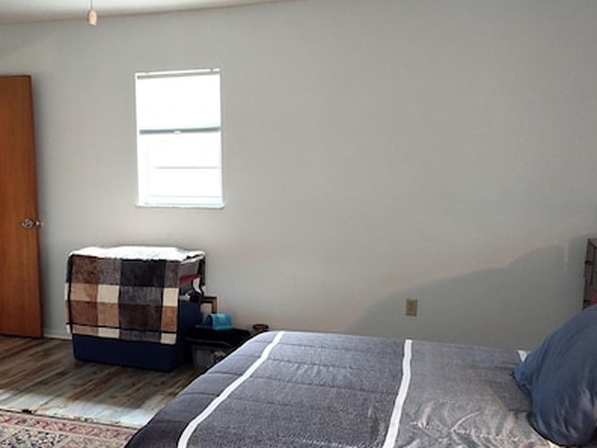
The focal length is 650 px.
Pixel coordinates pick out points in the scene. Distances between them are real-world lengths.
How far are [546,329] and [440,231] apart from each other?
890 millimetres

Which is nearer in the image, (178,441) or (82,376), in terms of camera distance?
(178,441)

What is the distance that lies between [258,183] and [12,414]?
2217 millimetres

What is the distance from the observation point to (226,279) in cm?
474

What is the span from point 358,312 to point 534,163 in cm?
144

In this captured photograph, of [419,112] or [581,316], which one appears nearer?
[581,316]

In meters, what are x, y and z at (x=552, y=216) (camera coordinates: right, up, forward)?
(1.53, 0.04, 4.17)

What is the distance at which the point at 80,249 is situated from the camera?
4.84 metres

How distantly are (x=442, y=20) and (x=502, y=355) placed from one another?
7.66ft

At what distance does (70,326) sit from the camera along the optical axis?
4431 mm

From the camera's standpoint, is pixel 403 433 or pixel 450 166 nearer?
pixel 403 433

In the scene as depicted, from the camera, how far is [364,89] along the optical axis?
14.4 feet

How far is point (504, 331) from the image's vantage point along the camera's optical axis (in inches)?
169

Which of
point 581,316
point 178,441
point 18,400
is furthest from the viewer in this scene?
point 18,400

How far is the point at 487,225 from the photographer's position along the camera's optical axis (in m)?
4.26

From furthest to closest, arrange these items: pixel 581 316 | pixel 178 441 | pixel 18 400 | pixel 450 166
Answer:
pixel 450 166, pixel 18 400, pixel 581 316, pixel 178 441

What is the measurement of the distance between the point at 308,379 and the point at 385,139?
7.80ft

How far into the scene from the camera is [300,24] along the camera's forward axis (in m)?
4.45

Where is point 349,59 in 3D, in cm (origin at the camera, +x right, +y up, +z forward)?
(32, 106, 439)

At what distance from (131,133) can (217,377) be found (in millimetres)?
2913

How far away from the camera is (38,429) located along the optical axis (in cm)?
320

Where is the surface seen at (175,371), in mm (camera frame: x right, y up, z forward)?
(-830, -999, 4277)

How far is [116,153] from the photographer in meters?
4.84
